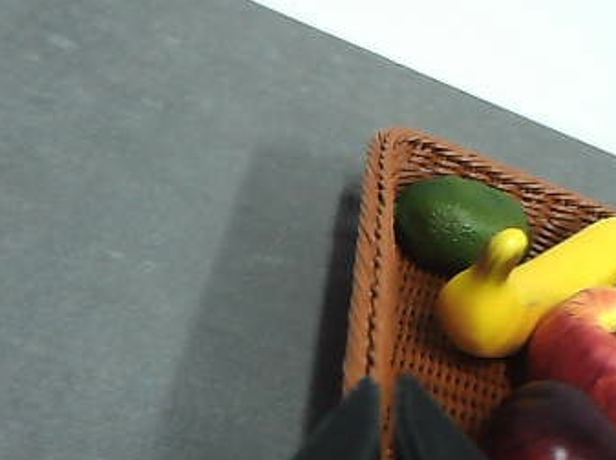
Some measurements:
Question: Would moving the gripper right in the camera's view bring it closer to the red apple at (605, 356)?
1: yes
2: no
Answer: 1: yes

Question: If you had to point to where the red apple at (605, 356) isn't, would you point left or right of centre?
1: right
2: left
Answer: 2: left

Question: Suppose the photo is turned upside down. Does the dark maroon plum at (556, 453) end up nearer the top than the red apple at (605, 356)?
1: no
2: yes
Answer: 2: yes

Question: Would swinging the camera right bring the dark maroon plum at (556, 453) closer to the middle of the image?
1: yes
2: no
Answer: 1: yes

Question: A gripper heading camera-left to come level with the dark maroon plum at (556, 453) halts here. Which error is this, stopped short or overshot?
1: overshot
2: stopped short
Answer: 1: overshot

Question: Trimming the picture strip by strip from its top, does the red apple at (605, 356) survive longer than the dark maroon plum at (556, 453)?
1: yes
2: no
Answer: 2: no

